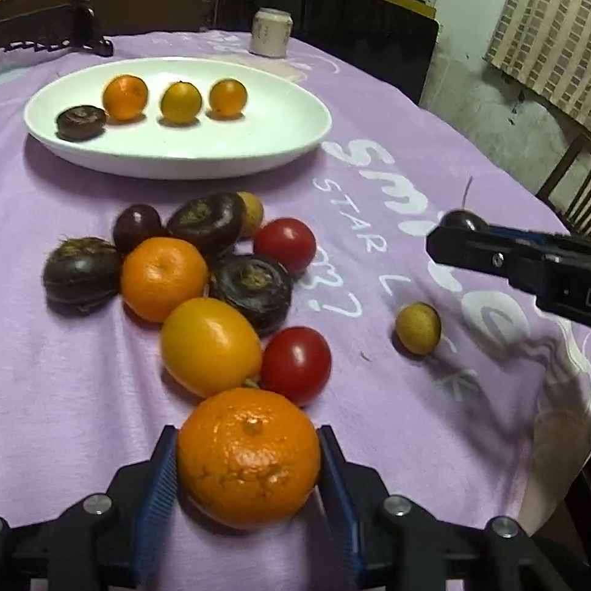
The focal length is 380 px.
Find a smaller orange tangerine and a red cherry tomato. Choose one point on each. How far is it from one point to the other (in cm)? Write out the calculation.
Smaller orange tangerine: at (163, 280), depth ≈ 14.8 cm
Red cherry tomato: at (296, 366), depth ≈ 13.6 cm
Gap across the image ≈ 6.2 cm
Depth gap = 14.8 − 13.6 = 1.2 cm
Total distance = √(gap across the image² + depth gap²) = √(6.2² + 1.2²) = 6.3 cm
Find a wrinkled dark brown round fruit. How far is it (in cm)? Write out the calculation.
Position in the image: (250, 283)
Edge pixels: (221, 260), (287, 314)
Size in the image = √((287 − 221)² + (314 − 260)²) = 85 px
Actual size ≈ 3.8 cm
Distance from the camera = focal length × actual size / size in the image = 380 × 3.8 / 85 = 17.0 cm
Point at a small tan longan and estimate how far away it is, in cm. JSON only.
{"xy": [418, 327], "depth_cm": 16.8}
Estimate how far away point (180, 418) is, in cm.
14.1
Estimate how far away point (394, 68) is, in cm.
117.5
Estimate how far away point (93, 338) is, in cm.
15.5
